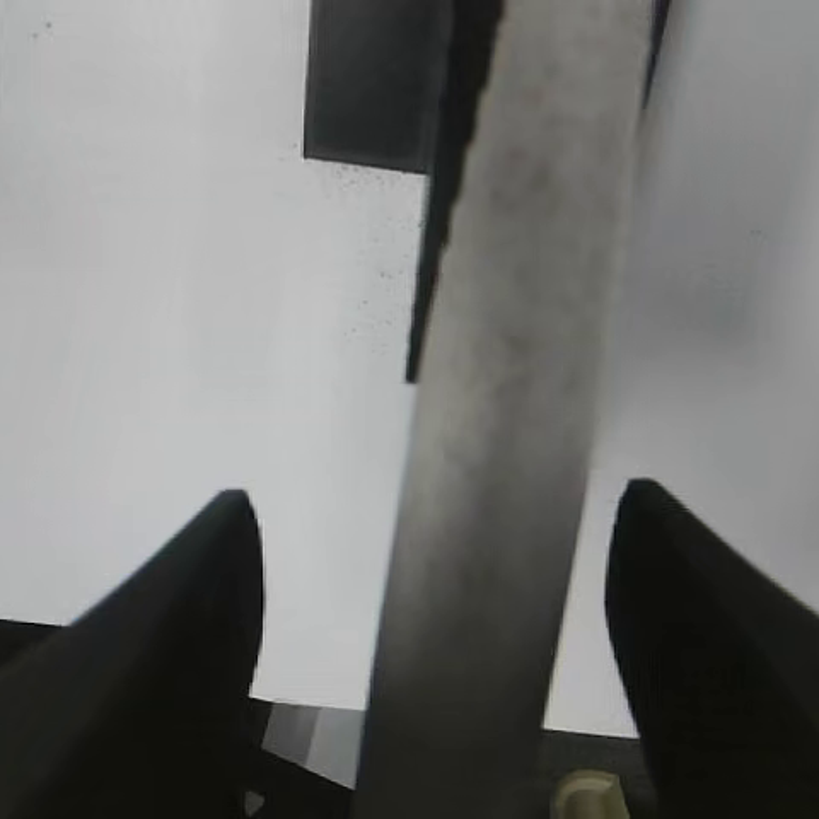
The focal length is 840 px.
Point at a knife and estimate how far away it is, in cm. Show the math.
Pixel: (493, 394)
Edge pixels: (416, 395), (593, 424)
Apparent size = √((593 - 416)² + (424 - 395)²) = 179 px
True size ≈ 1.6 cm
Depth = focal length · true size / apparent size = 840 · 1.6 / 179 = 7.5 cm
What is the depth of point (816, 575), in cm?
26.3
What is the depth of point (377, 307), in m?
0.22
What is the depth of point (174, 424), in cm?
23.7
